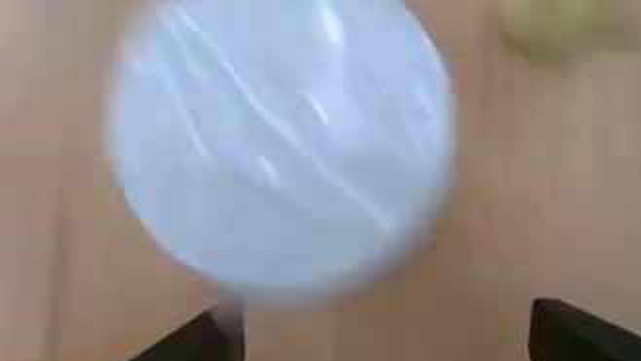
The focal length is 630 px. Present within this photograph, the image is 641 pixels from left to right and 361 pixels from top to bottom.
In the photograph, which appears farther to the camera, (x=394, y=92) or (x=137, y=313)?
(x=137, y=313)

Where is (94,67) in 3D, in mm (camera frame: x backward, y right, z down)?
(-157, -55, -27)

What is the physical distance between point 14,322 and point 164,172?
0.301 ft

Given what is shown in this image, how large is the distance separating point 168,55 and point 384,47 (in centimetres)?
2.9

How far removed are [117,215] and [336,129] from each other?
87mm

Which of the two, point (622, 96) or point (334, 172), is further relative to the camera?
point (622, 96)

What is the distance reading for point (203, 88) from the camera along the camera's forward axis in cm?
8.5

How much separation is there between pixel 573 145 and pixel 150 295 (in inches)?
4.08

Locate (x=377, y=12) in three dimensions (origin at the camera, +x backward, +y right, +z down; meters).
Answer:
(-0.084, 0.008, -0.022)

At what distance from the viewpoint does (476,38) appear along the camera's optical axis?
0.147 m

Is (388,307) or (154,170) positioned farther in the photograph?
(388,307)

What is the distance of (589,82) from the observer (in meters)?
0.143

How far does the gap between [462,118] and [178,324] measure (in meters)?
0.082

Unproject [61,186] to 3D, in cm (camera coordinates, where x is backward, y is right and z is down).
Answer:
(-15.4, -6.2, 0.2)

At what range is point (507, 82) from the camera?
0.476ft

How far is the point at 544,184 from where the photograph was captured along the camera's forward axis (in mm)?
141

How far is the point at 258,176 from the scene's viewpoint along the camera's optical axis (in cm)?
8.2

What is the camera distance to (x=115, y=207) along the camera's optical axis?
15.2 centimetres

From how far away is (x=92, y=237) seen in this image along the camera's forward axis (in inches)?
5.96

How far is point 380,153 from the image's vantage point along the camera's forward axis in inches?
3.20
